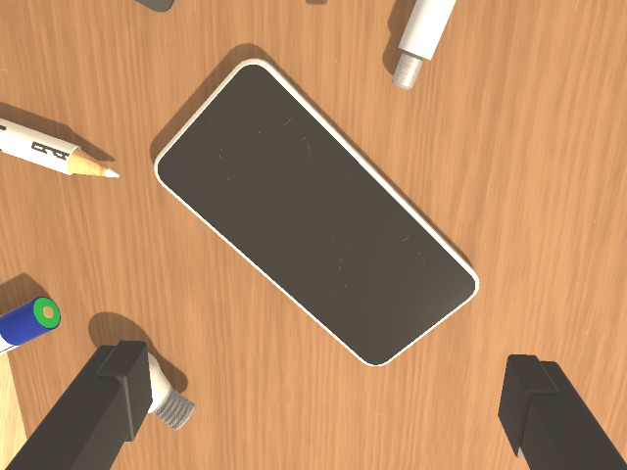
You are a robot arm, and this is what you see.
1. The plug at (420, 38) or pixel (457, 188), which one's closer?
(A) the plug at (420, 38) (B) pixel (457, 188)
A
2. Could you estimate how far the phone at (313, 215) is from the camera?
(A) 45 centimetres (B) 13 centimetres (C) 24 centimetres
C
3. Let me know whether pixel (24, 26) is farther from the camera than 9.4 centimetres.
(A) No (B) Yes
B
4. Depth of pixel (409, 314) from the viewer?
(A) 12 centimetres (B) 26 centimetres (C) 6 centimetres
B
